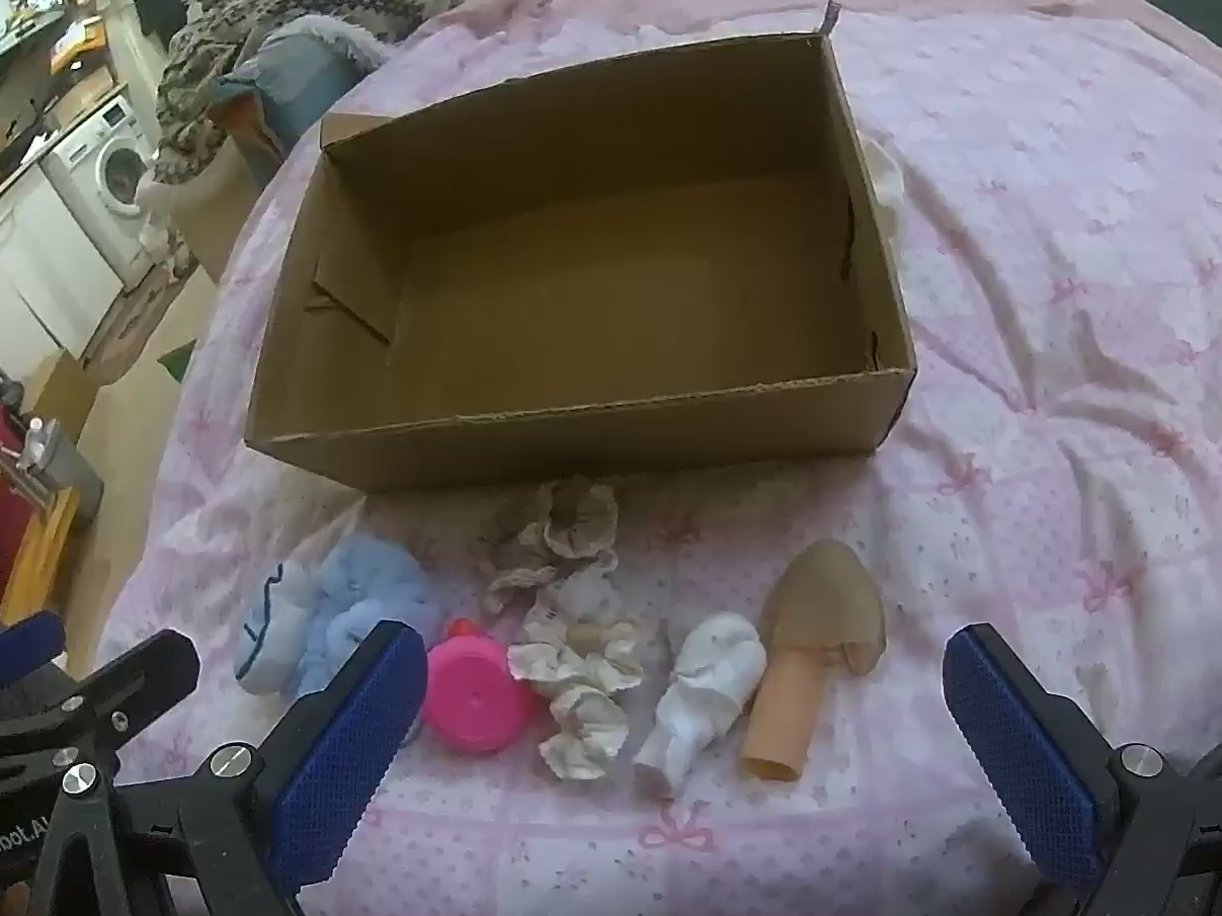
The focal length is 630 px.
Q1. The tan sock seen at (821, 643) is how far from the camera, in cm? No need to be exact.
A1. 21 centimetres.

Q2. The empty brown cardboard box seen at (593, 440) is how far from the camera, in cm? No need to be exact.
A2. 24 centimetres.

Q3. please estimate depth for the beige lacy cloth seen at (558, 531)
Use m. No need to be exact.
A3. 0.25 metres.

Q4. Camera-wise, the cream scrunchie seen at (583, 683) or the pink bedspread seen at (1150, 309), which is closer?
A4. The cream scrunchie.

